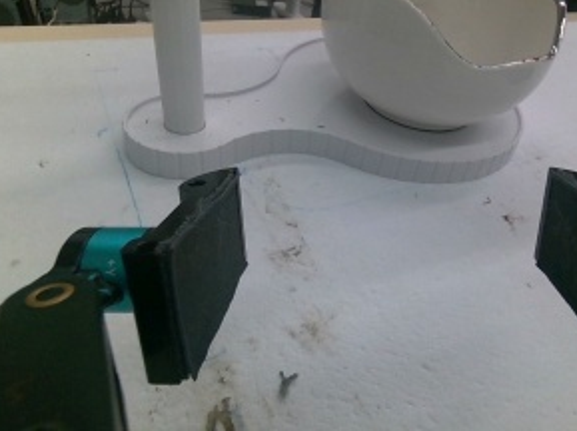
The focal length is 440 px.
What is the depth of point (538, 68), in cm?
22.1
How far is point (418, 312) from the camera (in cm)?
17.7
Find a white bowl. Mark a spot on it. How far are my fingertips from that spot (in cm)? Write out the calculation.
Where the fingertips would meet: pixel (390, 220), depth ≈ 11.4 cm
White bowl: pixel (426, 62), depth ≈ 20.6 cm
Forward = object depth - fingertip depth = 20.6 - 11.4 = 9.2 cm
Right of the fingertips ≈ 2.5 cm
Down from the fingertips ≈ -6.9 cm
Distance = √(forward² + right² + down²) = √(9.2² + 2.5² + (-6.9)²) = 11.8 cm
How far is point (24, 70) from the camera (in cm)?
25.7
